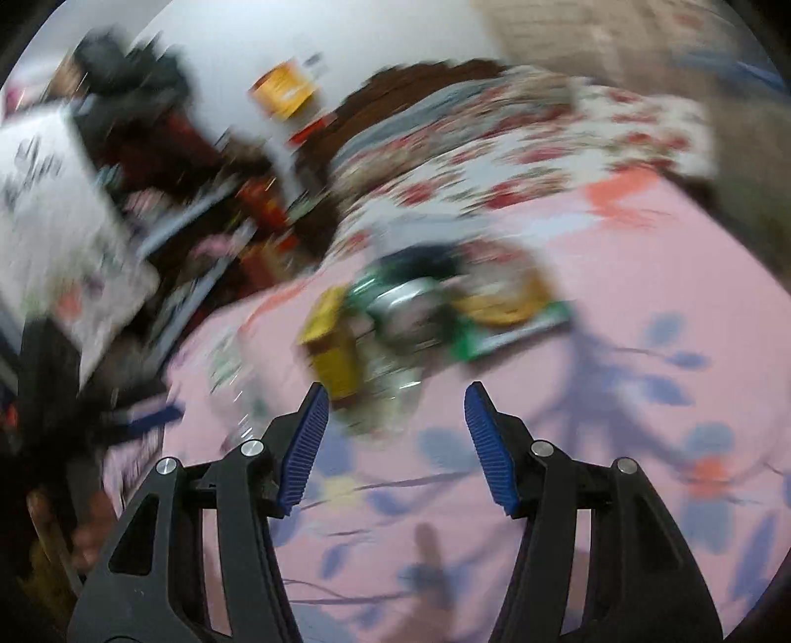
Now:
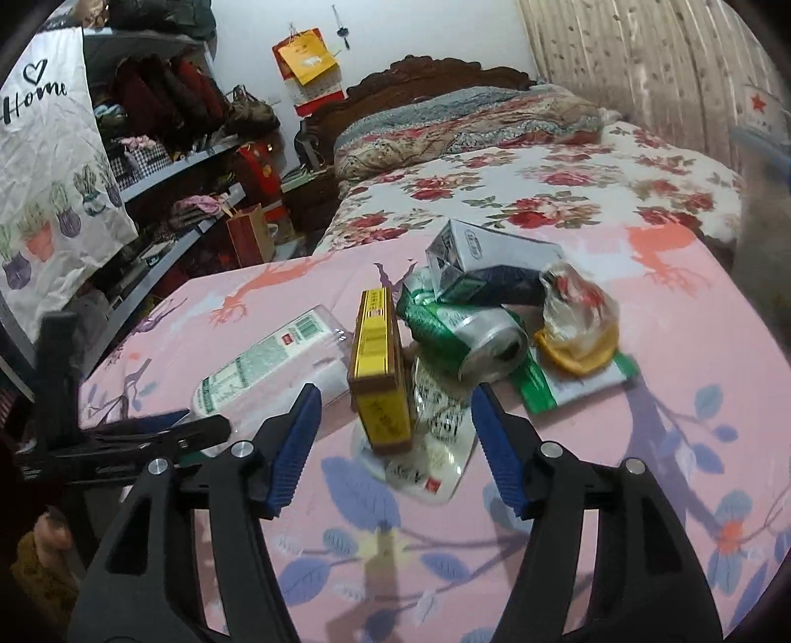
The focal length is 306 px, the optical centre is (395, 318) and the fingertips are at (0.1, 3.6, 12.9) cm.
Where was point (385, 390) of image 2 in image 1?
[323, 351]
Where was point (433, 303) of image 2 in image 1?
[374, 286]
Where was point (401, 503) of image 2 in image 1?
[357, 452]
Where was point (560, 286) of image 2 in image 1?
[473, 251]
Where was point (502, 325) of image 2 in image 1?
[420, 292]
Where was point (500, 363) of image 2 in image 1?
[433, 326]
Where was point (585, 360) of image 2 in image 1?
[512, 313]
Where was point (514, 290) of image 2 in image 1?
[437, 263]
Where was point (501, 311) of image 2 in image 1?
[421, 281]
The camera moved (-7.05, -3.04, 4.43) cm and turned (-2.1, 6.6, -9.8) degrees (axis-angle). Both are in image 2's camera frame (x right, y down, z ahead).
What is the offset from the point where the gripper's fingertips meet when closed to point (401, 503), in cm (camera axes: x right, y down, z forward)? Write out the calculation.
Match in image 1: (357, 452)
Lens distortion: large, but it mostly cancels out here
Corrected for the turn = (357, 452) rotated by (2.1, -6.6, 9.8) degrees = (300, 431)
Disparity in x = 300 − 401 = -101 px
Pixels from centre = 300 − 395 = -95 px
Depth = (focal length × move right − pixels from centre × move ahead) ÷ disparity = (306 × (-7.05) − (-95) × 4.43) ÷ (-101) = (-2157.3 − (-420.85)) ÷ (-101) = -1736.45 ÷ (-101) = 17.2 cm
Right of the camera ≈ 0.4 cm
Down from the camera ≈ 12.0 cm
Offset = (right, down, depth) − fingertips = (0.4, 12.0, 17.2) − (0.1, 3.6, 12.9) = (0.3, 8.4, 4.3) cm
Between the fingers? no
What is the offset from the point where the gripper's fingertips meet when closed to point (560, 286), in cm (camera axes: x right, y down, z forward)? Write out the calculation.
Match in image 1: (473, 251)
Lens distortion: too large to triangulate
Depth ≈ 19.2 cm
Right of the camera ≈ 11.6 cm
Down from the camera ≈ -2.2 cm
Offset = (right, down, depth) − fingertips = (11.6, -2.2, 19.2) − (0.1, 3.6, 12.9) = (11.5, -5.8, 6.3) cm
Between the fingers? no
